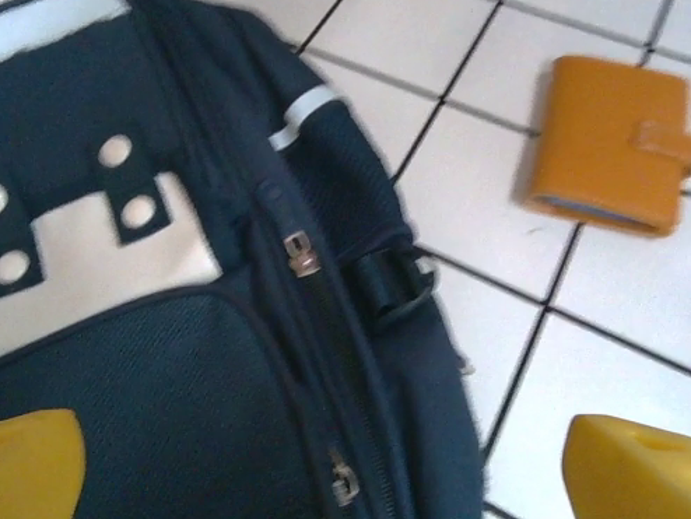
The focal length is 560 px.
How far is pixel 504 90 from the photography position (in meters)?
0.35

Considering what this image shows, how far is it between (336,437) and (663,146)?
238 millimetres

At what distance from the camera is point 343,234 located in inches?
9.74

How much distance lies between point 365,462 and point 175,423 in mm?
68

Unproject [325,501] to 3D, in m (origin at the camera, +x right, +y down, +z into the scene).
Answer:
(-0.007, 0.076, 0.176)

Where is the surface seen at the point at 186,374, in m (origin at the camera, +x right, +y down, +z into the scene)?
(-0.057, 0.041, 0.198)

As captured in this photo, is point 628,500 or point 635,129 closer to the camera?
point 628,500

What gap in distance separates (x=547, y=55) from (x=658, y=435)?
1.071ft

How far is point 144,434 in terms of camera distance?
0.624ft

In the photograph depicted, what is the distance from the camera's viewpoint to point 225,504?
0.18 metres

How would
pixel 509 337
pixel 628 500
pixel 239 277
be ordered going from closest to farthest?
pixel 628 500, pixel 239 277, pixel 509 337

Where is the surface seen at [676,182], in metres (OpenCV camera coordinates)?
(0.172, -0.040, 0.295)

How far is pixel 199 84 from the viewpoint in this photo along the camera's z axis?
268mm

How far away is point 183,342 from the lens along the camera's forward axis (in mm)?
203

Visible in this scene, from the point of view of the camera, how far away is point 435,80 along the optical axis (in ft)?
1.15

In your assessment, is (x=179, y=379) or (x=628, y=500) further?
(x=179, y=379)

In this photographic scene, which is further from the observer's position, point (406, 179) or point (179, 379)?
point (406, 179)

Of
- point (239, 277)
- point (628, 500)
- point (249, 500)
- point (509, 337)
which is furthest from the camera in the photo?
point (509, 337)

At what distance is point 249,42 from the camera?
28.0 cm

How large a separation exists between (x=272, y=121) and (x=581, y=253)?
6.88 inches

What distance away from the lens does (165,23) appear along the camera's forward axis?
283mm

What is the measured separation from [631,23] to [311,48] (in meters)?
0.21

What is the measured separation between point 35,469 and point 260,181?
182mm
